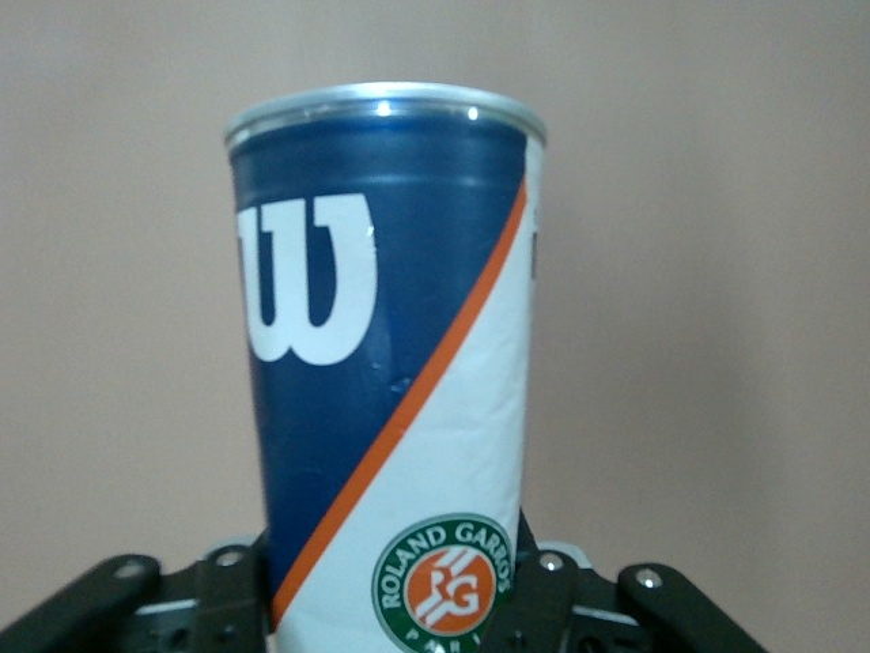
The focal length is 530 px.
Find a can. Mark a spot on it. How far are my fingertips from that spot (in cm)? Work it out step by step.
Where the fingertips would meet: at (406, 531), depth ≈ 16.4 cm
Can: at (388, 193), depth ≈ 8.9 cm
Ahead = object depth - fingertip depth = 8.9 - 16.4 = -7.5 cm
Right of the fingertips ≈ 0.2 cm
Down from the fingertips ≈ -8.6 cm
Total distance = sqrt(ahead^2 + right^2 + down^2) = sqrt((-7.5)^2 + 0.2^2 + (-8.6)^2) = 11.4 cm
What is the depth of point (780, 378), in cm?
29.3
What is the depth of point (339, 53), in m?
0.34
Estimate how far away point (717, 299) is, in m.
0.30
